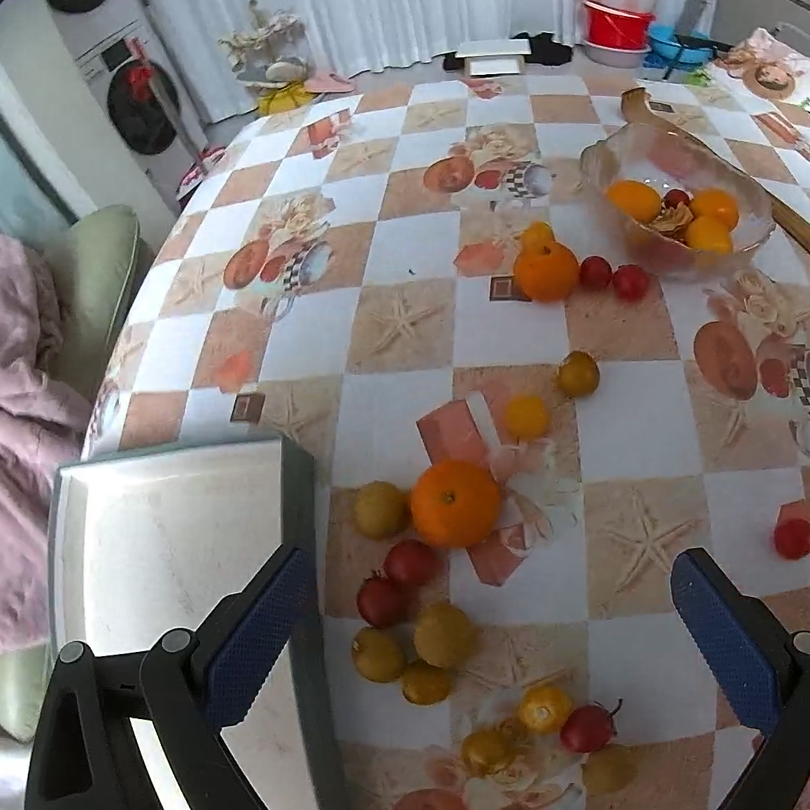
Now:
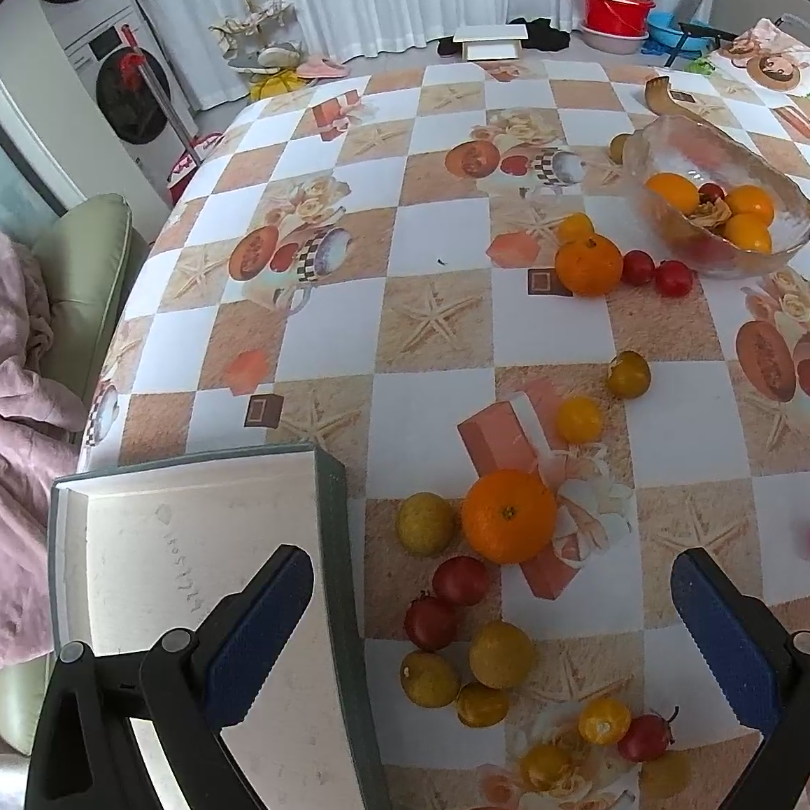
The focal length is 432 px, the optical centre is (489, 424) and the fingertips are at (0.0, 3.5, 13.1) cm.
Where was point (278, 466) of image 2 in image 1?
[256, 457]
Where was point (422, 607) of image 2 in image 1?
[373, 586]
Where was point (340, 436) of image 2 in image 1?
[311, 430]
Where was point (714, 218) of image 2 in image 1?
[674, 222]
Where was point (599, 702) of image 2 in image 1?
[540, 689]
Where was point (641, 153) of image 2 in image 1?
[604, 163]
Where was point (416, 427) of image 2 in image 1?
[379, 423]
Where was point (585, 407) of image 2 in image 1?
[531, 404]
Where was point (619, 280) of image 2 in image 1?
[576, 285]
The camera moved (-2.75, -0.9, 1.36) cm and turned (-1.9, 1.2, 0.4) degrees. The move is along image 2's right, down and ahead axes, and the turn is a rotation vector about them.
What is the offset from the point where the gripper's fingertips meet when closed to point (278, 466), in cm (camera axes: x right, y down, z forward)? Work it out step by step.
In image 1: (256, 457)
Lens distortion: too large to triangulate
Depth by eye ≈ 18.0 cm
Right of the camera ≈ -9.6 cm
Down from the camera ≈ 1.9 cm
From the fingertips = (right, down, depth) - fingertips = (-9.6, 1.9, 18.0) - (0.0, 3.5, 13.1) = (-9.6, -1.6, 4.9) cm
Between the fingers? no
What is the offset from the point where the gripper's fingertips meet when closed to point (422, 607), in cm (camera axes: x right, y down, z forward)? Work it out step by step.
In image 1: (373, 586)
Lens distortion: too large to triangulate
Depth by eye ≈ 16.4 cm
Right of the camera ≈ -2.7 cm
Down from the camera ≈ 7.5 cm
From the fingertips = (right, down, depth) - fingertips = (-2.7, 7.5, 16.4) - (0.0, 3.5, 13.1) = (-2.7, 4.0, 3.3) cm
Between the fingers? no
